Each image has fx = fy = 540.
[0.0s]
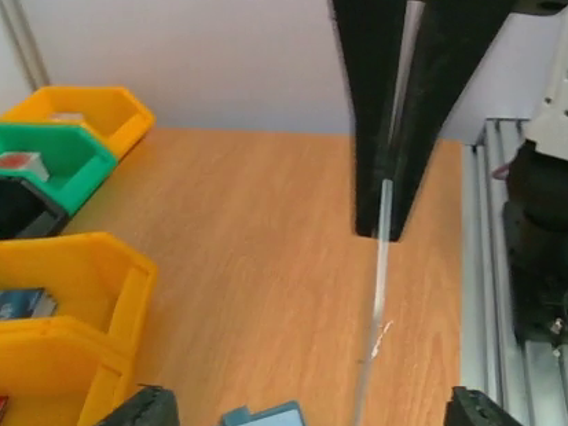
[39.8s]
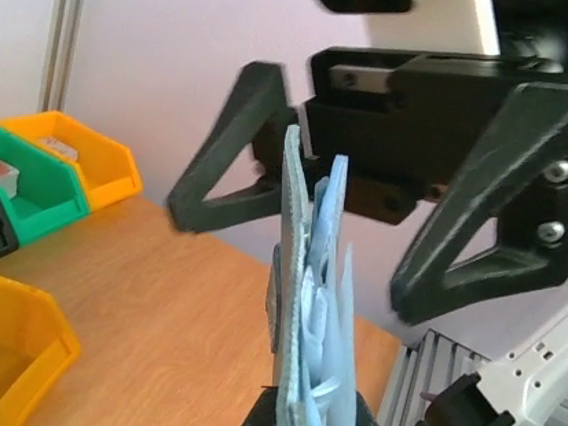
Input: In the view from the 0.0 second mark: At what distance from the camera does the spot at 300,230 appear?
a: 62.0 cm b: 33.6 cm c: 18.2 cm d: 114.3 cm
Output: a
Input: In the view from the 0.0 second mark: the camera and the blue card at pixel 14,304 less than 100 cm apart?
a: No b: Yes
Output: b
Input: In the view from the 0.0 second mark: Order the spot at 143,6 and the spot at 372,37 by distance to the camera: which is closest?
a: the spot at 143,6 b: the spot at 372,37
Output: b
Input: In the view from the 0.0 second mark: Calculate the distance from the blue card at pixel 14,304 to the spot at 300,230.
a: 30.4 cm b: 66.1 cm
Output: a
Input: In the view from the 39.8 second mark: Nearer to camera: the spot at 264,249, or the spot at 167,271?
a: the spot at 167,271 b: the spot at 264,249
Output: a
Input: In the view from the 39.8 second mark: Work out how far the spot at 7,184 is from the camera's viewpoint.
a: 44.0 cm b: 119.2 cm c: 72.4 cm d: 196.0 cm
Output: c
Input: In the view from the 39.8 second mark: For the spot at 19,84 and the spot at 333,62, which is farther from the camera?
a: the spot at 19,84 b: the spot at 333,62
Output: a
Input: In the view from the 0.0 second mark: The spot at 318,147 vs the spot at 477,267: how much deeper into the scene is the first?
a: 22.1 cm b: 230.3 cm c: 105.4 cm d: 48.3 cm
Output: a
